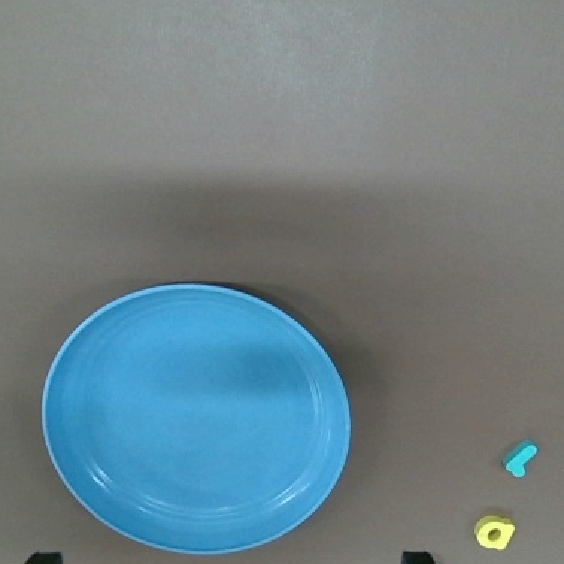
Is the breadth of the blue plate smaller than 0.4 m? Reply YES or NO. Answer: YES.
